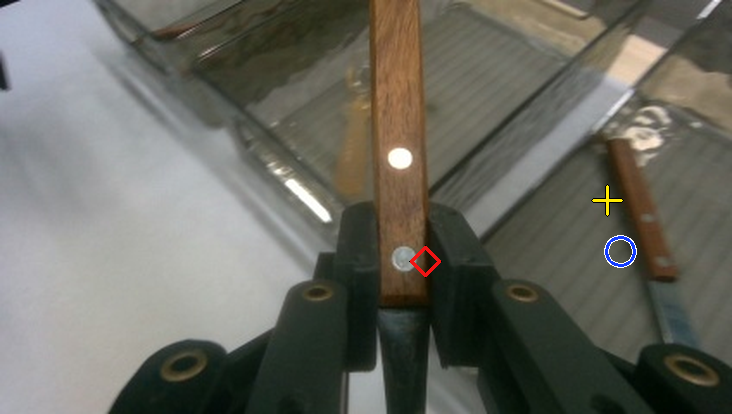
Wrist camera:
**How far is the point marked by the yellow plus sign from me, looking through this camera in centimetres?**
23.9

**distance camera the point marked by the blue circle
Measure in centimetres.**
22.2

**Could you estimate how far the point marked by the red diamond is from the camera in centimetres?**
8.6

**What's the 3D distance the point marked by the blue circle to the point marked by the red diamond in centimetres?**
19.4

